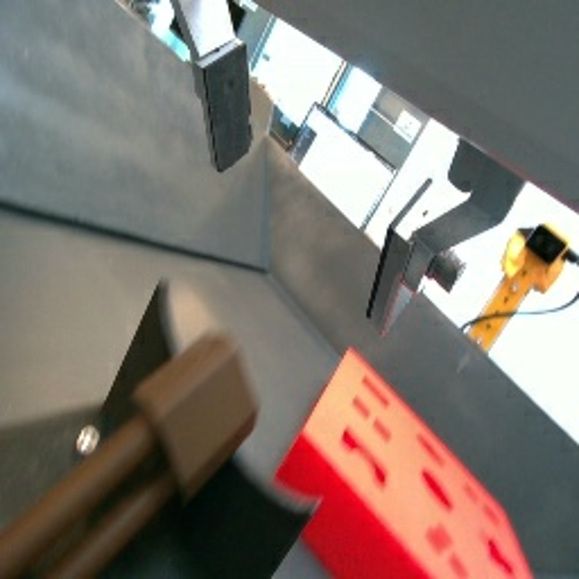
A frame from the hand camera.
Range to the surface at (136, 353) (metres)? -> 0.198 m
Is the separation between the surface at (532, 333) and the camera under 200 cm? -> no
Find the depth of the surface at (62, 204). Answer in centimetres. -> 31.5 cm
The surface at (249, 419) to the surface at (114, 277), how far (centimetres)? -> 21.5 cm
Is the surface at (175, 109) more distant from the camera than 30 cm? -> yes
